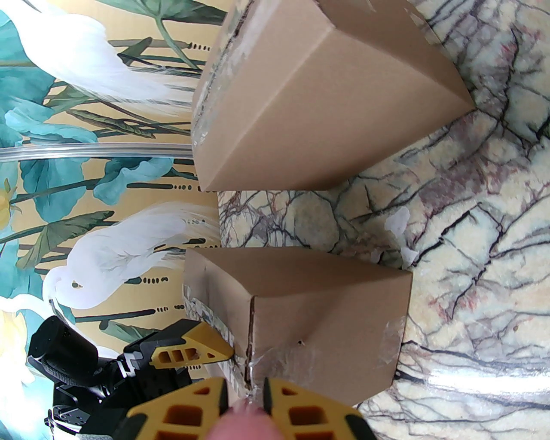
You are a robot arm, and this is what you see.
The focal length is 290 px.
Depth reading at the surface at <466, 197>? -> approximately 17.9 centimetres
Depth reading at the surface at <28, 233>? -> approximately 67.3 centimetres
Depth reading at the surface at <262, 53>? -> approximately 14.5 centimetres
Depth reading at the surface at <288, 10>? -> approximately 11.3 centimetres
Depth reading at the surface at <68, 391>? -> approximately 23.1 centimetres
Depth reading at the surface at <181, 302>? -> approximately 80.6 centimetres
